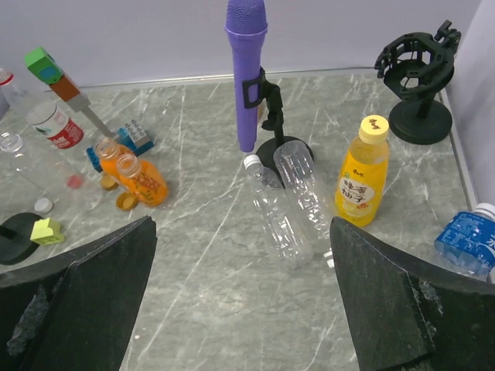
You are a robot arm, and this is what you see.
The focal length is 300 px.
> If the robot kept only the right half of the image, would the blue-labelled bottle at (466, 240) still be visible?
yes
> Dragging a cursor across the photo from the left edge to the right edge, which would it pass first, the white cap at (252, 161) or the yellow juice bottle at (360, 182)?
the white cap
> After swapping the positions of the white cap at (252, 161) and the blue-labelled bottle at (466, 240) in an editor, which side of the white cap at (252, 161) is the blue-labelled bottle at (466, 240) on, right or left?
left
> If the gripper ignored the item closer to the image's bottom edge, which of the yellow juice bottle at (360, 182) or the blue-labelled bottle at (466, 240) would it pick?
the yellow juice bottle
